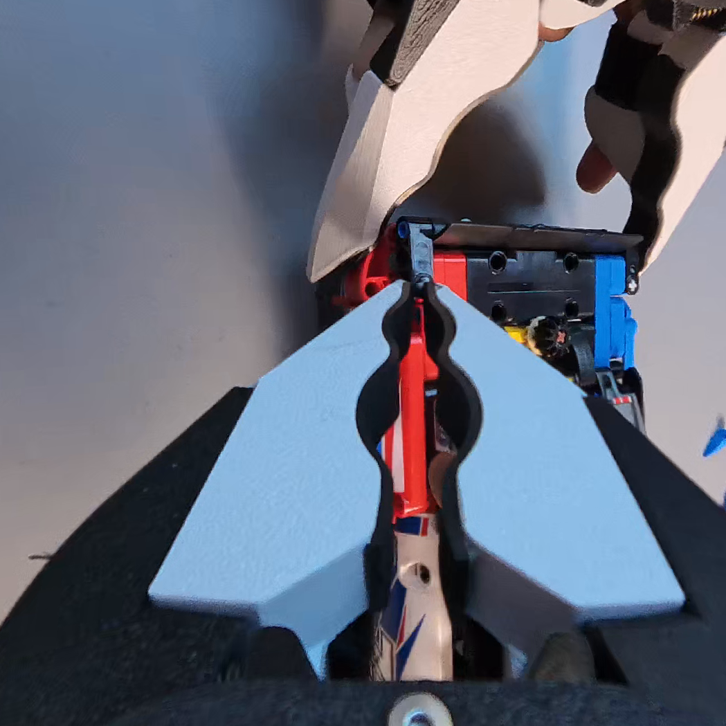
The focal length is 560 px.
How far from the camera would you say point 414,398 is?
0.534 ft

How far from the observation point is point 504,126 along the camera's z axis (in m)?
0.223

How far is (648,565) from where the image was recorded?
65 mm

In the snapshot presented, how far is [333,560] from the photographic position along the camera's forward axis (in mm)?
70

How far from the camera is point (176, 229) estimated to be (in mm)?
178

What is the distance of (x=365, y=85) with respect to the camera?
139 mm

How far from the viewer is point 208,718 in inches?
2.11

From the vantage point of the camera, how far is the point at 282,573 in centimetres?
6.9

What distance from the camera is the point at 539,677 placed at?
0.057 m
